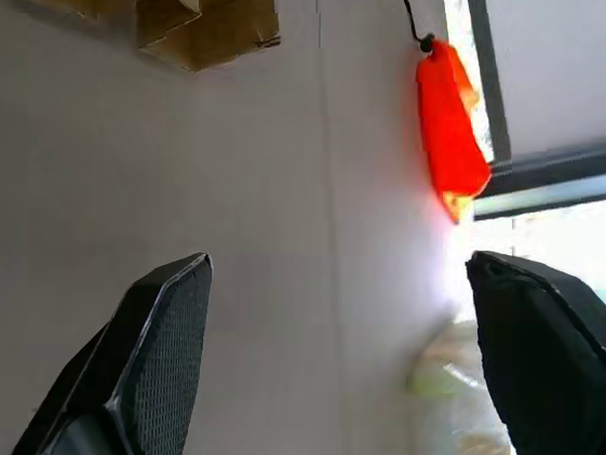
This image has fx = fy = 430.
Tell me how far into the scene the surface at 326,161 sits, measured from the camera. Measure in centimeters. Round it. About 27 centimeters.
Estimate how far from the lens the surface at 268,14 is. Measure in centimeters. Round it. About 15 centimeters.
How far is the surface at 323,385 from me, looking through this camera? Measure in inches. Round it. About 9 inches.
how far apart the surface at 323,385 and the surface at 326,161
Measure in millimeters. About 136 millimeters.
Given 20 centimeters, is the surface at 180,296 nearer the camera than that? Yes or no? Yes.
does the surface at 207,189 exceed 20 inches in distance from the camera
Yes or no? No.
